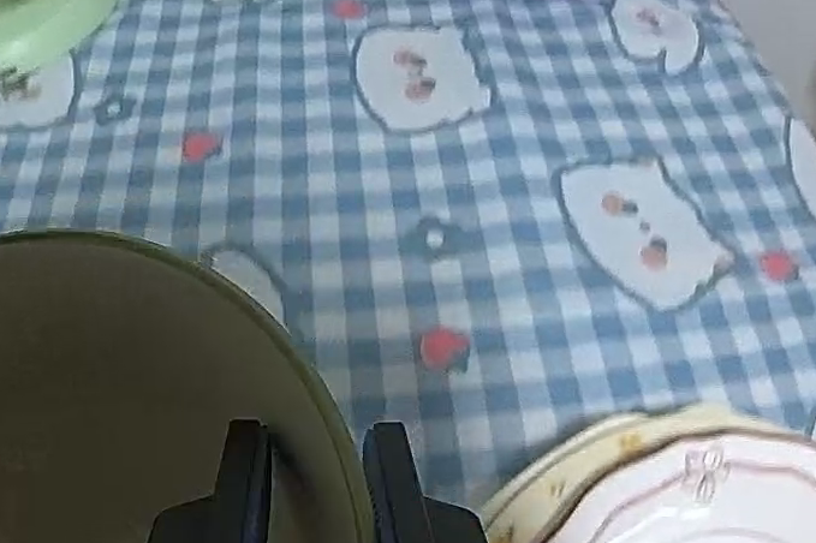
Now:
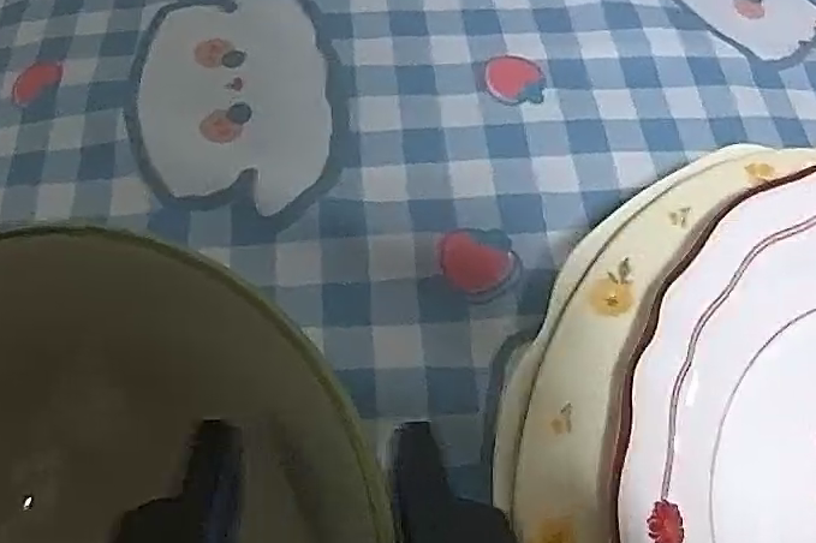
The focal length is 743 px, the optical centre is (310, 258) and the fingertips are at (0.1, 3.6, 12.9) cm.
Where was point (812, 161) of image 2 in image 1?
[674, 431]
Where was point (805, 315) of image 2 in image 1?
out of view
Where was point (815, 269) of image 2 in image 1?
[668, 518]
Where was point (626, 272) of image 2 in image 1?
[512, 534]
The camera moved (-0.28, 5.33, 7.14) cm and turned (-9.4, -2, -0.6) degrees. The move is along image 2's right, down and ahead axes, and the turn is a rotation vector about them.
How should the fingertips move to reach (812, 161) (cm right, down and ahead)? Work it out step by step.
Match in image 1: (674, 431)
Lens distortion: too large to triangulate
Depth ≈ 18.2 cm
Right of the camera ≈ 14.9 cm
Down from the camera ≈ -2.9 cm
From the fingertips = (right, down, depth) - fingertips = (14.9, -2.9, 18.2) - (0.1, 3.6, 12.9) = (14.8, -6.5, 5.3) cm
Between the fingers? no
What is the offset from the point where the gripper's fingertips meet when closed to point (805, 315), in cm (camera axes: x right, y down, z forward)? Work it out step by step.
Match in image 1: out of view, so can't triangulate
Depth ≈ 17.3 cm
Right of the camera ≈ 13.8 cm
Down from the camera ≈ 1.6 cm
From the fingertips = (right, down, depth) - fingertips = (13.8, 1.6, 17.3) - (0.1, 3.6, 12.9) = (13.7, -2.0, 4.4) cm
Between the fingers? no
